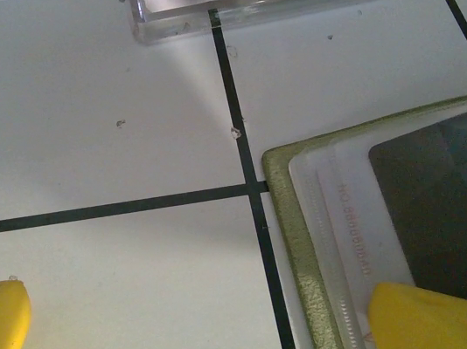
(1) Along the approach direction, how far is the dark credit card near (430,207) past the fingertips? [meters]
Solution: 0.019 meters.
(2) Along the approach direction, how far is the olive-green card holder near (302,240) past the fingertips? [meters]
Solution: 0.017 meters.
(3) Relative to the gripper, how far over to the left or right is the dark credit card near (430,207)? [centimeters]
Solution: Right: 6.9 centimeters.
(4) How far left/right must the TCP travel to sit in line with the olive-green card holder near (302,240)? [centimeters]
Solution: Right: 3.2 centimeters.
